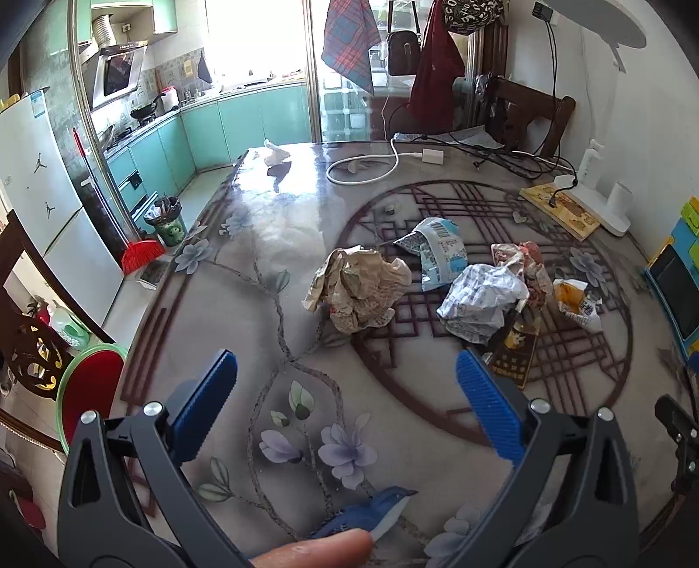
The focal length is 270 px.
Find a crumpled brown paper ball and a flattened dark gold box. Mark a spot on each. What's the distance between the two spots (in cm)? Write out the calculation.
Crumpled brown paper ball: at (356, 290), depth: about 20.7 cm
Flattened dark gold box: at (515, 349), depth: about 19.8 cm
Gap in the image plane: about 15.2 cm
Depth gap = 20.7 - 19.8 = 0.9 cm
Distance = sqrt(gap in the image plane^2 + depth gap^2) = sqrt(15.2^2 + 0.9^2) = 15.2 cm
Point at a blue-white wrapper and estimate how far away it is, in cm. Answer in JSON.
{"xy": [438, 251], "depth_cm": 27.0}
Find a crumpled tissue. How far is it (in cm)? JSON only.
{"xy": [275, 153], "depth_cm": 49.0}
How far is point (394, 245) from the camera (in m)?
0.320
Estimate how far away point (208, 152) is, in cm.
227.3
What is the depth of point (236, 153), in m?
2.330
